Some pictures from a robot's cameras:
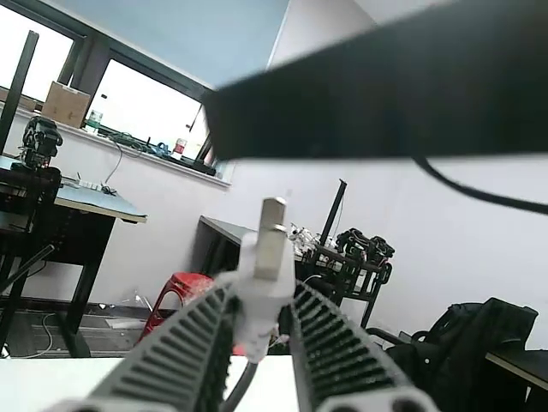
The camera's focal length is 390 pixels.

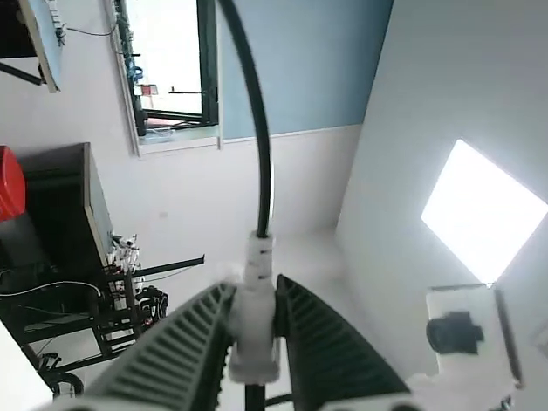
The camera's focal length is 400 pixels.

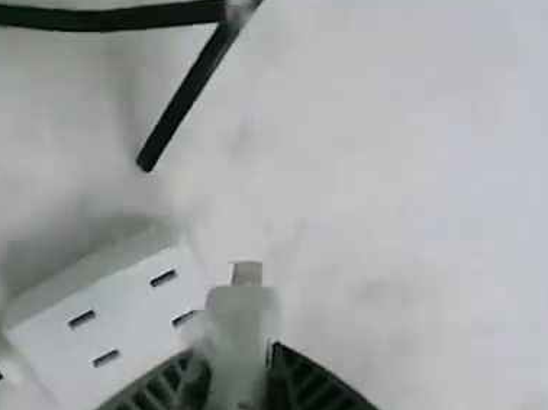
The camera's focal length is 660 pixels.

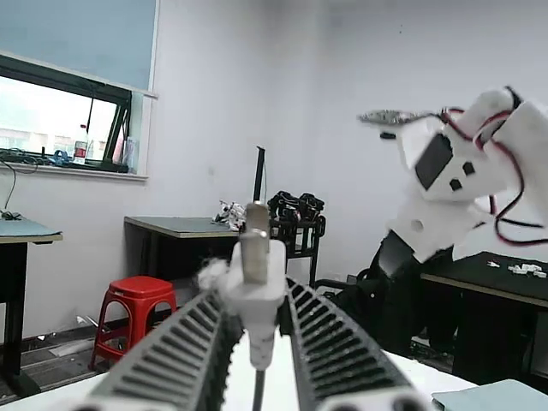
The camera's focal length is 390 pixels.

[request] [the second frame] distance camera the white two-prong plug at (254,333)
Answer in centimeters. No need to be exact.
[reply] The white two-prong plug at (254,333) appears at a camera distance of 11 cm.
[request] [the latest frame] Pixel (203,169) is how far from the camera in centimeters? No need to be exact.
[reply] Looking through the camera, pixel (203,169) is about 205 cm away.
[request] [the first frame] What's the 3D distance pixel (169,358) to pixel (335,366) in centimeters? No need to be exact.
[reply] Pixel (335,366) lies at a distance from pixel (169,358) of about 4 cm.
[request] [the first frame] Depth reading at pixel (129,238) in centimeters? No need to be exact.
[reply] Pixel (129,238) has a depth from the camera of 155 cm.
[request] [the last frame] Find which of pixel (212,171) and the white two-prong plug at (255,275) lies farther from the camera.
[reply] Of the pair pixel (212,171) and the white two-prong plug at (255,275), the one farther out is pixel (212,171).
